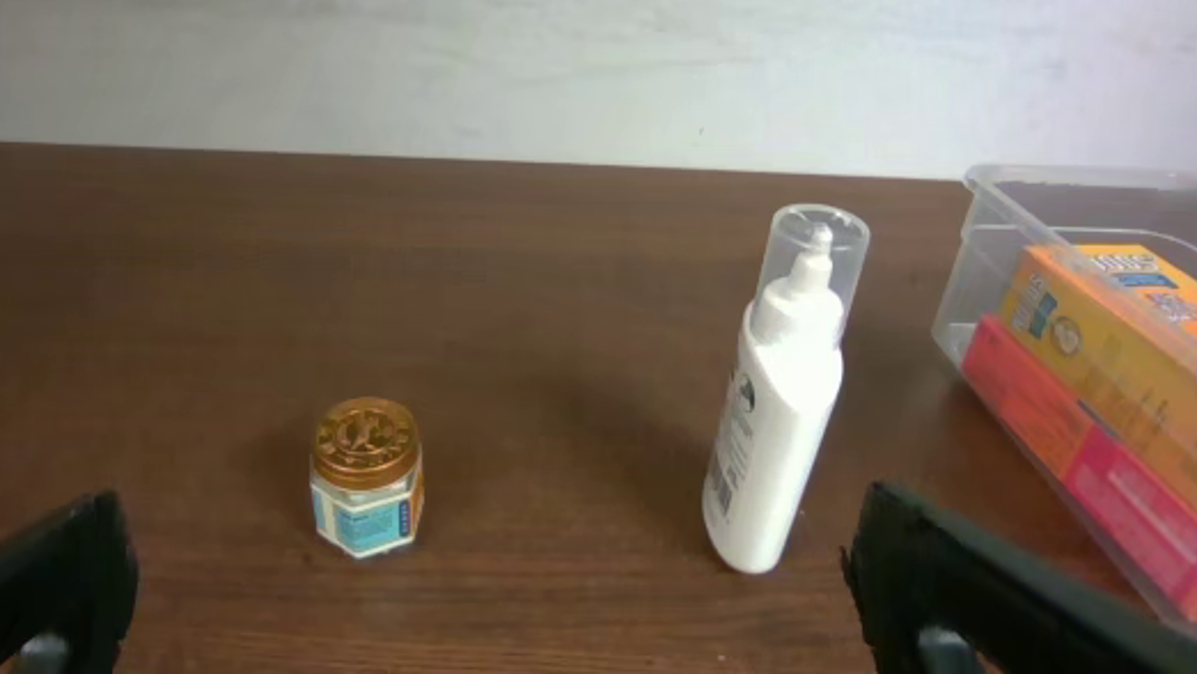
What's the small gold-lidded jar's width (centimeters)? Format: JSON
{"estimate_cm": 4.0}
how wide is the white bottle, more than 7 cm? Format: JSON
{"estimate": false}
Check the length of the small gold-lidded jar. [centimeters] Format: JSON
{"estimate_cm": 5.9}
